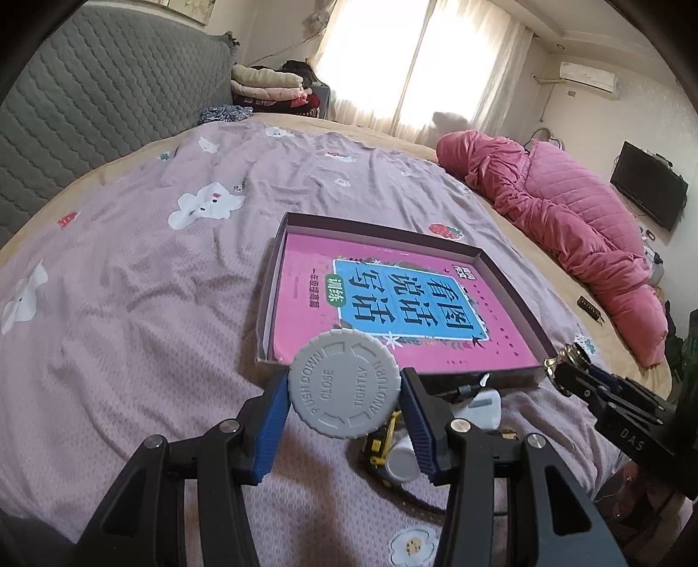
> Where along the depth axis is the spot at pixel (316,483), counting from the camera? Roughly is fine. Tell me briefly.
The camera is 14 cm from the spot at pixel (316,483).
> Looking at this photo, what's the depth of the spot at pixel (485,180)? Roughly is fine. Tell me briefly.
Depth: 81 cm.
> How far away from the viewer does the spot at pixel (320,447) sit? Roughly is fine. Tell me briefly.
16 cm.
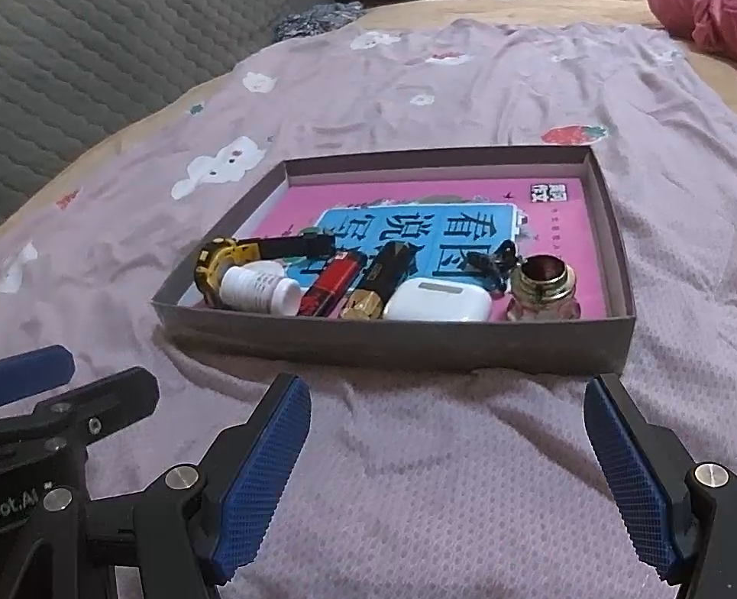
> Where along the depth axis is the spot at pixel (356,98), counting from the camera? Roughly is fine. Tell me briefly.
The camera is 65 cm from the spot at pixel (356,98).
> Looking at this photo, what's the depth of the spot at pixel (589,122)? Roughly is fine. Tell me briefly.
Depth: 47 cm.
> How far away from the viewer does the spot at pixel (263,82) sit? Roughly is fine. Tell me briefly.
79 cm.
